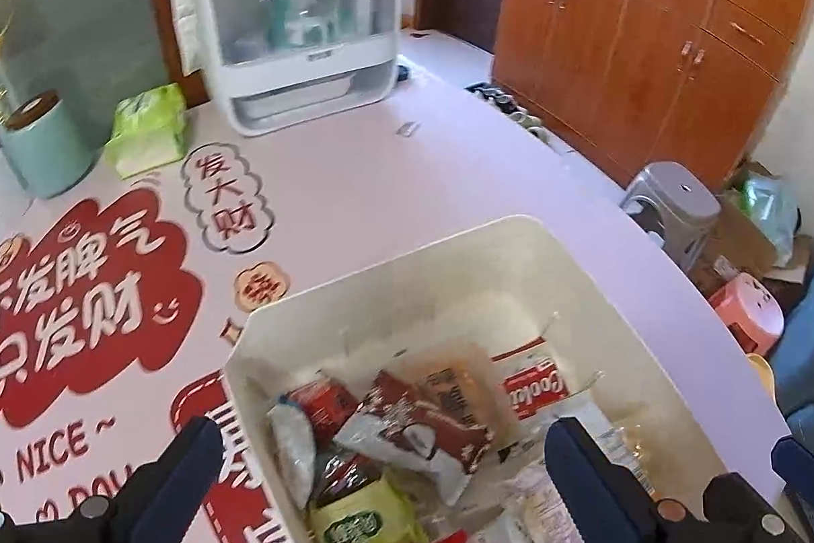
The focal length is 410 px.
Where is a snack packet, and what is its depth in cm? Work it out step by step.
Position in the image: (394, 426)
Edge pixels: (398, 466), (433, 404)
Apparent size = sqrt((433 - 398)^2 + (466 - 404)^2) = 71 px
Physical size ≈ 4.1 cm
Distance = focal length * physical size / apparent size = 410 * 4.1 / 71 = 23.7 cm
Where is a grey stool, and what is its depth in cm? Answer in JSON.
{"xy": [667, 202], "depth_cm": 97.9}
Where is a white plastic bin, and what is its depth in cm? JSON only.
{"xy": [502, 284], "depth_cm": 34.1}
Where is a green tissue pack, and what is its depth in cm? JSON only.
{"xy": [151, 120], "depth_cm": 42.4}
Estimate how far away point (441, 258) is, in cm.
28.5
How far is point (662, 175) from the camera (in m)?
1.028
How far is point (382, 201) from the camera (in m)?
0.425
